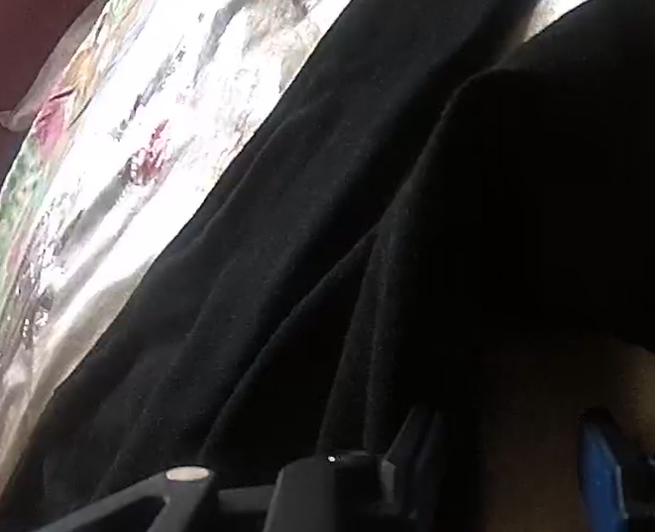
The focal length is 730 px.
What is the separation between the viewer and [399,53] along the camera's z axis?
304 millimetres

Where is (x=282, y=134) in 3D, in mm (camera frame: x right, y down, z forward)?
(-23, -64, 362)

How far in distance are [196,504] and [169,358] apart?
1.008ft

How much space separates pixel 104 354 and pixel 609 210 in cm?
35.6

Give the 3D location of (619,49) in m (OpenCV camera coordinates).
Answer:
(0.065, -0.050, 0.155)

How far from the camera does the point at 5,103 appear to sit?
1.944 metres

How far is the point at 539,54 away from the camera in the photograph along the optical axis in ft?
0.535

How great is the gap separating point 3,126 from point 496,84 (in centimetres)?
208.5

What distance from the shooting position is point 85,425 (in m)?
0.435

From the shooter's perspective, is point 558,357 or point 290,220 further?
point 290,220

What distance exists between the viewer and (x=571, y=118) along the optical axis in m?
0.156

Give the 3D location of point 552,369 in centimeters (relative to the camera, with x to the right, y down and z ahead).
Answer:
(5.4, 2.6, 17.4)

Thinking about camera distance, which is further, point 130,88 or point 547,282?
point 130,88

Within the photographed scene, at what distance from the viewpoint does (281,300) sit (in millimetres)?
279

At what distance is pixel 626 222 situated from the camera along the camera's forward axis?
151 millimetres

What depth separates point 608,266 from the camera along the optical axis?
0.501ft

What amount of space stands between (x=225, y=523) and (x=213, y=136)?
386mm

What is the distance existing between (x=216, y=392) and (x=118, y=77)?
51.4cm

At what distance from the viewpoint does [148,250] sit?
1.550ft

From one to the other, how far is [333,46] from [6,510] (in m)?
0.401

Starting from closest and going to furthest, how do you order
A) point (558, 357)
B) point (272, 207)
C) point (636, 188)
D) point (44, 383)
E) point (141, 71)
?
point (636, 188) → point (558, 357) → point (272, 207) → point (44, 383) → point (141, 71)

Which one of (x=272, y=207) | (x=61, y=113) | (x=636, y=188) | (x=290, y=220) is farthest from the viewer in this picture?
(x=61, y=113)
